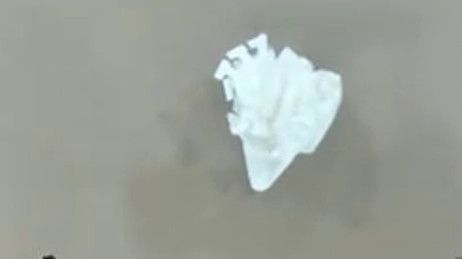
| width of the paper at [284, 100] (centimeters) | 5.2 |
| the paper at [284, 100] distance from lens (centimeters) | 28.0 |
